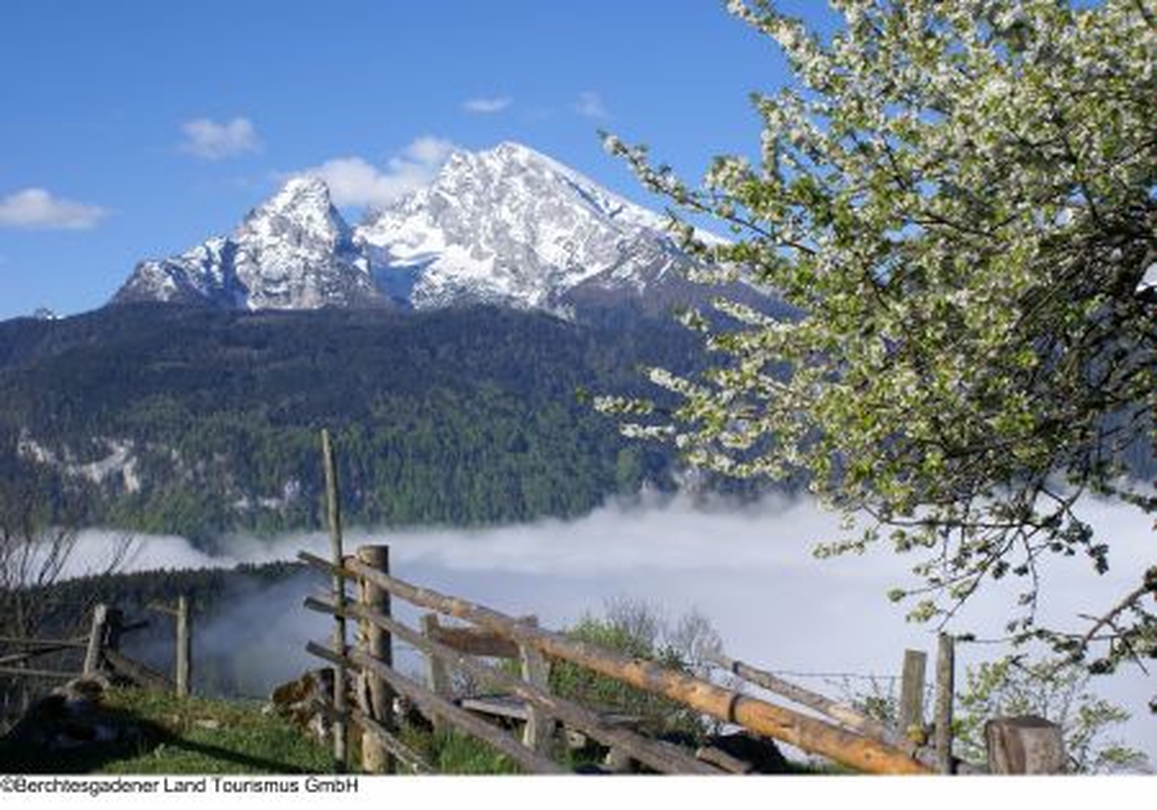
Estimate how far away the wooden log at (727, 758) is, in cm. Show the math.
Endpoints: (697, 749), (752, 772)
True size ≈ 40.1 cm
Size in the image = √((752 − 697)² + (772 − 749)²) = 60 px
Focal length ≈ 1380 px
Depth = focal length × true size ÷ size in the image = 1380 × 40.1 ÷ 60 = 922.3 cm
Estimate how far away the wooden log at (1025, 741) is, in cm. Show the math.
Endpoints: (985, 744), (1065, 745)
True size ≈ 33.9 cm
Size in the image = √((1065 − 985)² + (745 − 744)²) = 80 px
Depth = focal length × true size ÷ size in the image = 1380 × 33.9 ÷ 80 = 584.8 cm
